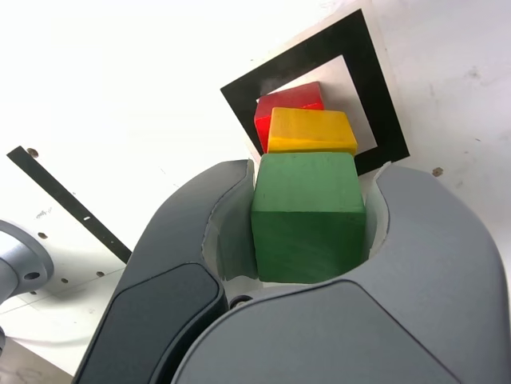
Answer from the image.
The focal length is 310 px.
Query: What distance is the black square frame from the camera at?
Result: 185 mm
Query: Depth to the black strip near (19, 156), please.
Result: 259 mm
